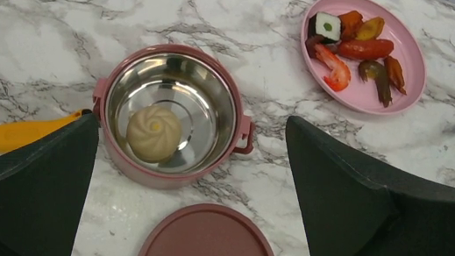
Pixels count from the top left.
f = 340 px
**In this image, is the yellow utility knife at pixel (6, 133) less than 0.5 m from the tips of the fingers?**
Yes

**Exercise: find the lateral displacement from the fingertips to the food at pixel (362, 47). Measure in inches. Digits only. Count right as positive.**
+9.0

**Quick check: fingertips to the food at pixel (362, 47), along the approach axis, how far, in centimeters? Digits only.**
26.9

